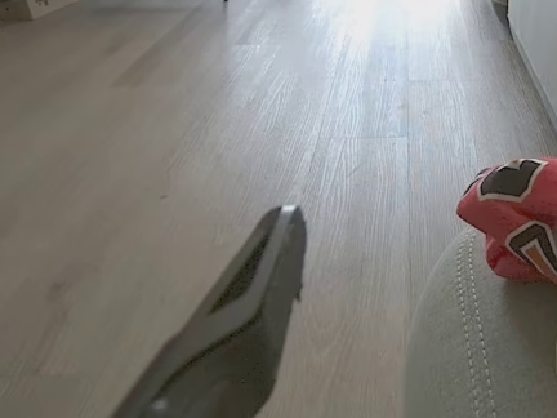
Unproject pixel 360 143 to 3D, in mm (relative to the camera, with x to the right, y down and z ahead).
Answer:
(160, -125, 1270)

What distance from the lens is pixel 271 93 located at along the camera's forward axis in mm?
1555

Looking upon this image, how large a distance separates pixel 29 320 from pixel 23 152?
21.92 inches

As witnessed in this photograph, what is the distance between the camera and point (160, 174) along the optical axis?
127.5 cm

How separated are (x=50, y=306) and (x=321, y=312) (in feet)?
1.235

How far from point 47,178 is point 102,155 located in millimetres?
107

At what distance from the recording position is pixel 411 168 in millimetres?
1161

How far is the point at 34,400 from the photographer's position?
846mm

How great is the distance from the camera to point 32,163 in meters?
1.385

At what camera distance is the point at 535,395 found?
0.959 feet

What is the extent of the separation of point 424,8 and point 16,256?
146.4cm

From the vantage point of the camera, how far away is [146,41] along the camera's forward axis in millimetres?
2013

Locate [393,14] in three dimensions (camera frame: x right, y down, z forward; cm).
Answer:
(36.0, -61.8, 199.6)

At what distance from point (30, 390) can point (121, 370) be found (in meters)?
0.103

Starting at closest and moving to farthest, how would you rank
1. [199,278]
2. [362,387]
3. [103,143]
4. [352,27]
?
[362,387] → [199,278] → [103,143] → [352,27]

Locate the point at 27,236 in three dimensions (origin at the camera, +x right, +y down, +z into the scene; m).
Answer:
(-0.389, 0.038, 1.154)

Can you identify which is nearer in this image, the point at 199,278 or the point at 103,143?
the point at 199,278

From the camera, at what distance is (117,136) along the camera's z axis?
1.446 m

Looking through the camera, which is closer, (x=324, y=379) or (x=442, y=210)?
(x=324, y=379)

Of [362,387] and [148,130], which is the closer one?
[362,387]

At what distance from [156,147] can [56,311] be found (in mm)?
476

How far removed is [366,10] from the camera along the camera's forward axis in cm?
208.0

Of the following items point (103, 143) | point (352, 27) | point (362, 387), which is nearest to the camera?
point (362, 387)
